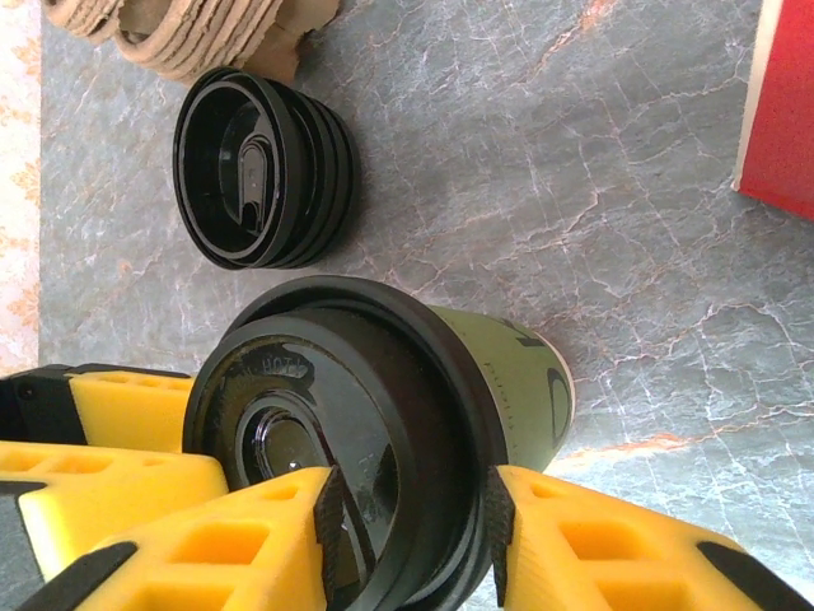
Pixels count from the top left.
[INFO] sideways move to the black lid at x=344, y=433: 15 millimetres to the left.
